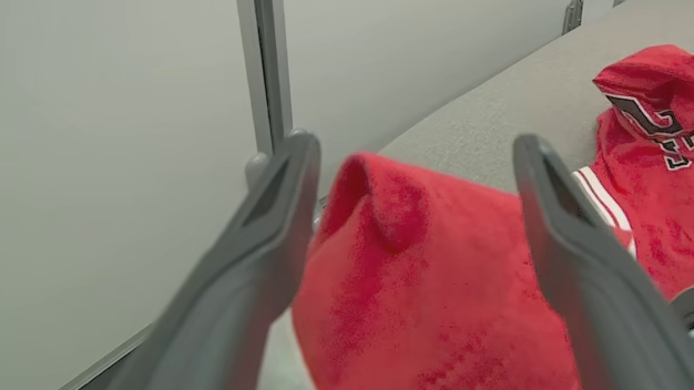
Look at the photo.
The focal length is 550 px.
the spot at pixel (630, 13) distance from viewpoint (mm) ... 898
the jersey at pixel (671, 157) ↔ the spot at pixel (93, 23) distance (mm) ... 577
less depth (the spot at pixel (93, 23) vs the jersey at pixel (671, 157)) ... jersey at pixel (671, 157)
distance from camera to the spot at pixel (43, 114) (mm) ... 570
